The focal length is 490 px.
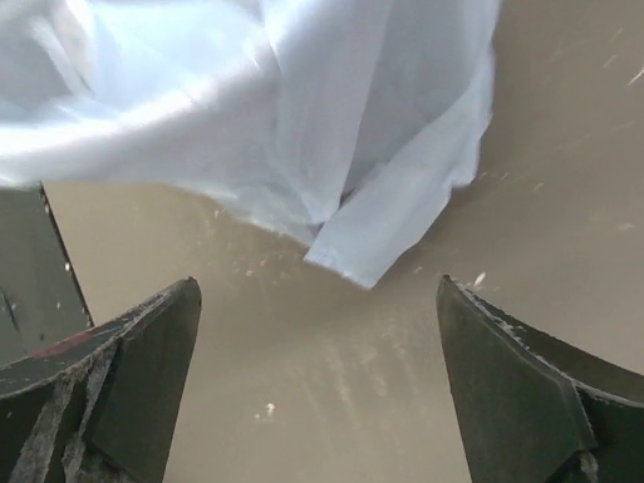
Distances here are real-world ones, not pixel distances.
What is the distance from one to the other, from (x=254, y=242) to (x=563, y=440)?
1.145 ft

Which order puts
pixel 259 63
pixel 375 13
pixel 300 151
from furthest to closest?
pixel 300 151 → pixel 375 13 → pixel 259 63

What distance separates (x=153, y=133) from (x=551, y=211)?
1.117 feet

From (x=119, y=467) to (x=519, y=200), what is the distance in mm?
365

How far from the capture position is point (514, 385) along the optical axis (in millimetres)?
93

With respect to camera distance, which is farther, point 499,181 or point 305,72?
point 499,181

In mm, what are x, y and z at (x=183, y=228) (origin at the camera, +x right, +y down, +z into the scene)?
(-116, -11, 415)

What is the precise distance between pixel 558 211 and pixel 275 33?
32.8 cm

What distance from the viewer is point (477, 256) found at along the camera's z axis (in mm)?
394

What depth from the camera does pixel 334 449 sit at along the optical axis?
403mm

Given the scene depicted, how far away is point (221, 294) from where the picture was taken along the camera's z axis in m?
0.412

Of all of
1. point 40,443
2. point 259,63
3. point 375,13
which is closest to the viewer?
point 40,443

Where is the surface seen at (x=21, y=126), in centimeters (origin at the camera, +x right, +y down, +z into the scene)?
(-8.6, -3.3, 14.0)

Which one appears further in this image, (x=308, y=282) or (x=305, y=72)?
(x=308, y=282)

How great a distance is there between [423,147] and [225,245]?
196 mm

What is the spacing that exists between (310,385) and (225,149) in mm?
281

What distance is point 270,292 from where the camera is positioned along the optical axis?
40.8 centimetres

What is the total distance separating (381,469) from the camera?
1.310 ft

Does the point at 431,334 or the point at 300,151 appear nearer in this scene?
the point at 300,151

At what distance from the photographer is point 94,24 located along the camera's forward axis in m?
0.196

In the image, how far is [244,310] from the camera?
41.0 cm

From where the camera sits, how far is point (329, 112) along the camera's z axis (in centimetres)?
18.0

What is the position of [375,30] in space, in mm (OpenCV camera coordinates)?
(18, -71, 162)
